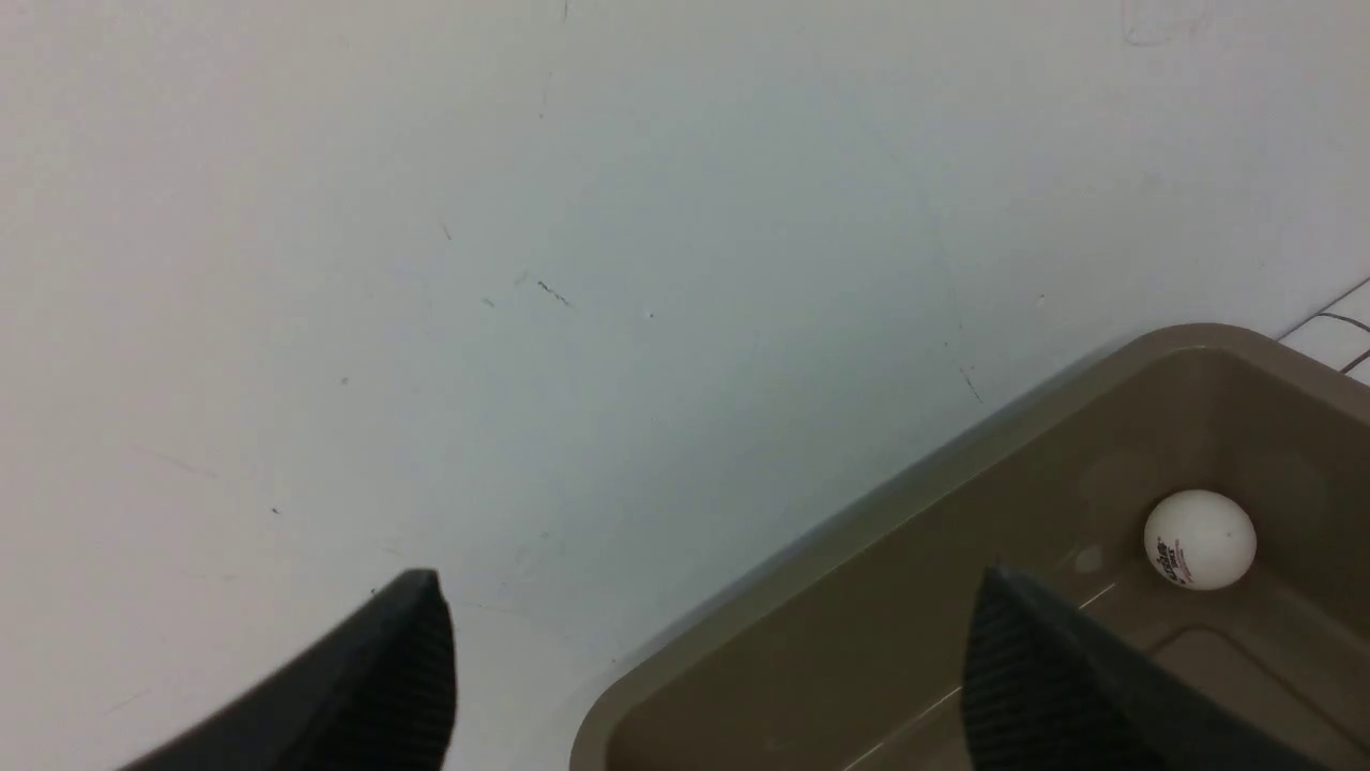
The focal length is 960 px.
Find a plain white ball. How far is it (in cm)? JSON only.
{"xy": [1201, 533], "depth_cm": 38.0}
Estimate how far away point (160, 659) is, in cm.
30.6
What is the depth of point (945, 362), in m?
0.386
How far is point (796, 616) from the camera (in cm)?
35.9
